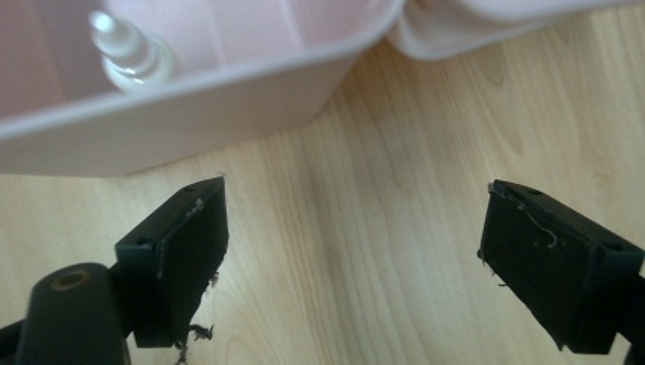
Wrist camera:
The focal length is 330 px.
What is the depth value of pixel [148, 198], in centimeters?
20
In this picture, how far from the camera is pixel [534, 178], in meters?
0.24
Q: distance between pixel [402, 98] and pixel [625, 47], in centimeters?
19
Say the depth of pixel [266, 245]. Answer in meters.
0.21
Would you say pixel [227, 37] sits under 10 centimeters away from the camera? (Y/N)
N.
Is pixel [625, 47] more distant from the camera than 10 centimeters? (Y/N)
Y.
